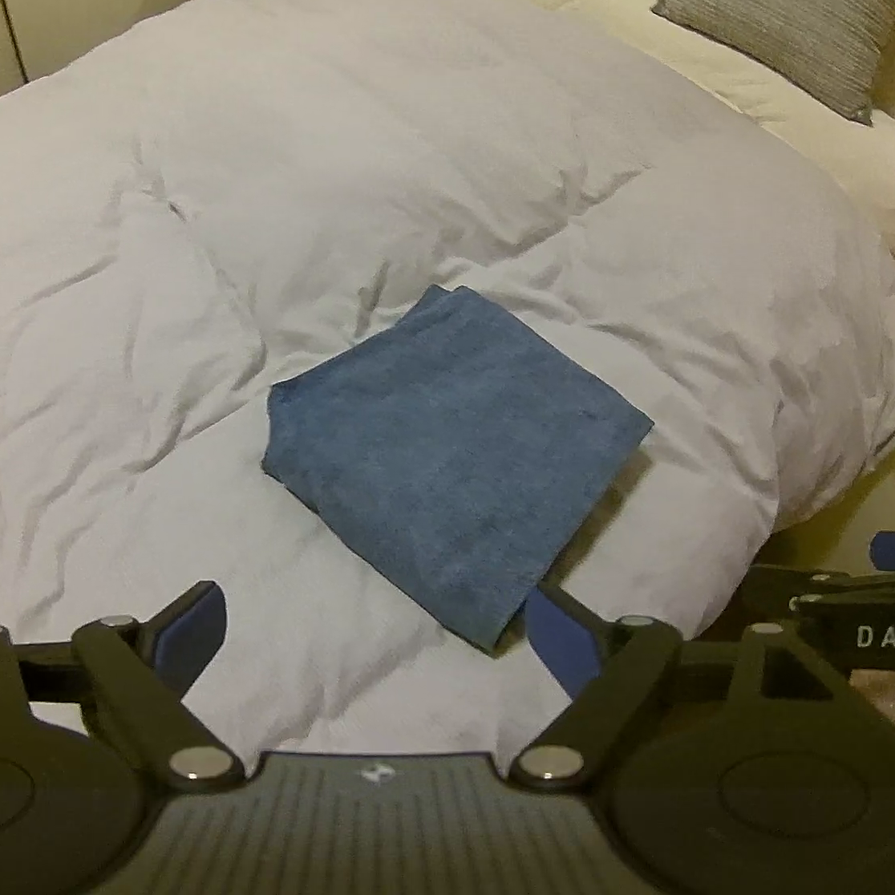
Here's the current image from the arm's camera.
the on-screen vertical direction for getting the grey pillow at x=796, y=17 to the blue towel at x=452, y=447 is down
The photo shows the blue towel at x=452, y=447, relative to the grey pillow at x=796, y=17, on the left.
